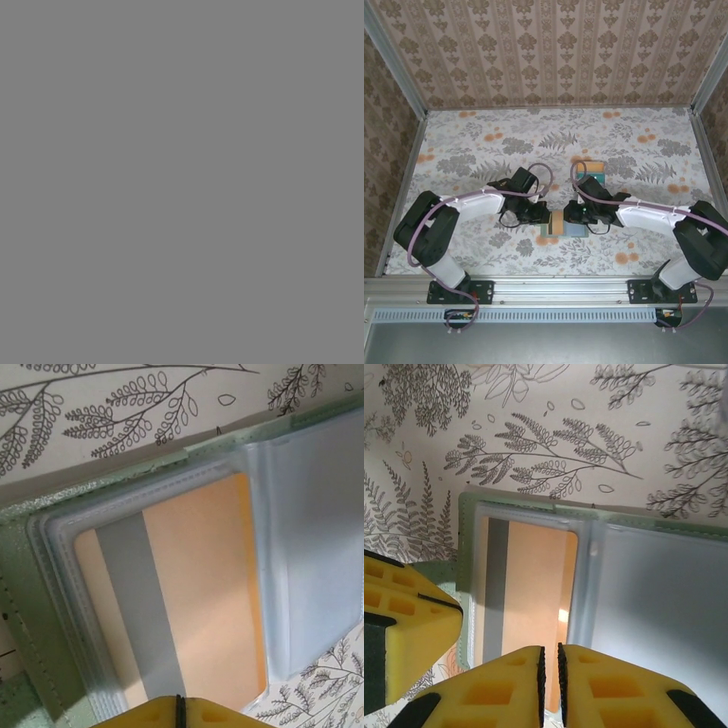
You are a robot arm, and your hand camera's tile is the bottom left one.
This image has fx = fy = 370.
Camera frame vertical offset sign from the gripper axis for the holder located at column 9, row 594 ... up
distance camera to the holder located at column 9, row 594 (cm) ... 8.3
